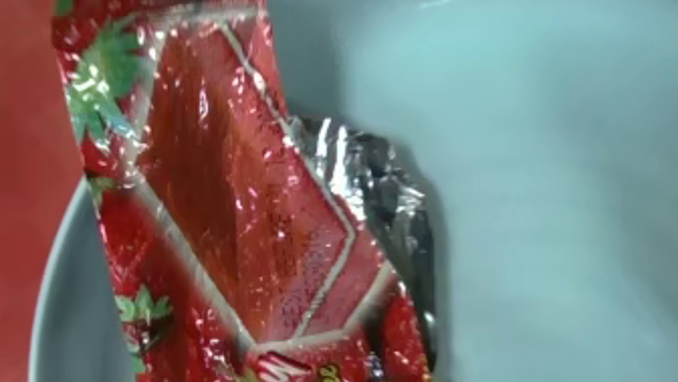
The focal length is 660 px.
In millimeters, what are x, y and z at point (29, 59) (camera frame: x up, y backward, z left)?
(25, -132, 60)

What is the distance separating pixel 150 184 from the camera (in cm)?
10.5

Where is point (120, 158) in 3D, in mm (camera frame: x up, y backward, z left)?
(5, -103, 34)

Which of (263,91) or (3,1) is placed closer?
(263,91)

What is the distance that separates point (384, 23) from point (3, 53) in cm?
7.4

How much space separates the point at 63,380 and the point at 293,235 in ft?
0.175

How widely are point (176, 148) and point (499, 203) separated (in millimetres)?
63

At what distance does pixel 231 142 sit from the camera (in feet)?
0.353

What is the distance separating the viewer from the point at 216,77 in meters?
0.105

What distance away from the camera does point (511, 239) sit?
0.131m

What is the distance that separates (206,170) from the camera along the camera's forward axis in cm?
10.8

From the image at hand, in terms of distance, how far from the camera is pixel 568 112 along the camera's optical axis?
0.127 m

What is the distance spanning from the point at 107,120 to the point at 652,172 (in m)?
0.101

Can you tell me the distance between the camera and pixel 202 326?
113mm

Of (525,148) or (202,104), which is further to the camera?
(525,148)

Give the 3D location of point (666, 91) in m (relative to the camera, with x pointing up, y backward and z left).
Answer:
(0.019, -0.125, -0.063)

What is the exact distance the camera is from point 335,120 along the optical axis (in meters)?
0.125

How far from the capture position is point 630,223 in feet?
0.424

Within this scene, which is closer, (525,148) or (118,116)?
(118,116)

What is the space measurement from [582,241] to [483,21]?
0.156 ft

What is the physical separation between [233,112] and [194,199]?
1.5 centimetres
